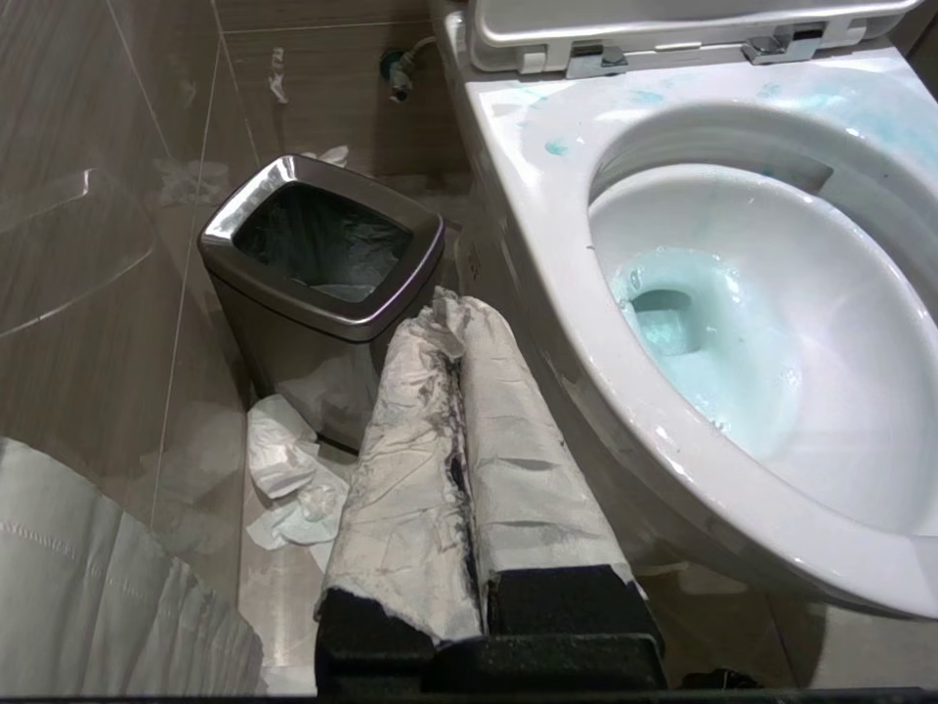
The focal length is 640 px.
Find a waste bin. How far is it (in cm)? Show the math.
Position in the image: (319, 242)
Edges: (257, 388), (359, 175)
Size in pixels = sqrt((359 - 257)**2 + (388 - 175)**2) = 236 px
Real size ~ 29.9 cm
Depth = focal length * real size / size in pixels = 640 * 29.9 / 236 = 81.1 cm
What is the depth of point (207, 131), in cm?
79.7
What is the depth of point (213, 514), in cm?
64.6
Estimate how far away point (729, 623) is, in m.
0.717
